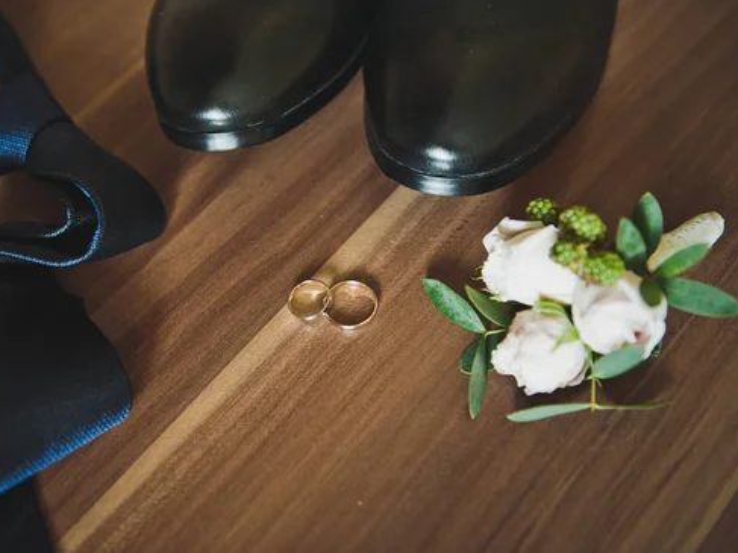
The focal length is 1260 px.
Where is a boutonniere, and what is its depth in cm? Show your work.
Location: (579, 300)
Edges: (464, 352), (722, 231)
Size in the image = √((722 − 464)² + (352 − 231)²) = 285 px
Physical size ≈ 11.7 cm
Depth = focal length × physical size / size in the image = 1260 × 11.7 / 285 = 51.7 cm
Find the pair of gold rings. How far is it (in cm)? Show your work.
Location: (334, 303)
Edges: (288, 299), (376, 306)
Size in the image = √((376 − 288)² + (306 − 299)²) = 88 px
Physical size ≈ 4.1 cm
Depth = focal length × physical size / size in the image = 1260 × 4.1 / 88 = 58.7 cm
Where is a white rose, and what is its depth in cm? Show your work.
Location: (526, 264)
Edges: (488, 234), (570, 300)
Size in the image = √((570 − 488)² + (300 − 234)²) = 105 px
Physical size ≈ 4.3 cm
Depth = focal length × physical size / size in the image = 1260 × 4.3 / 105 = 51.6 cm
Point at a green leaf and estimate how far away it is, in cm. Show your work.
Location: (544, 412)
Edges: (506, 417), (590, 406)
Size in the image = √((590 − 506)² + (417 − 406)²) = 85 px
Physical size ≈ 3.6 cm
Depth = focal length × physical size / size in the image = 1260 × 3.6 / 85 = 53.4 cm
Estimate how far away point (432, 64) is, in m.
0.579
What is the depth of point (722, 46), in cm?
64.6
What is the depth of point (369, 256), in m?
0.604
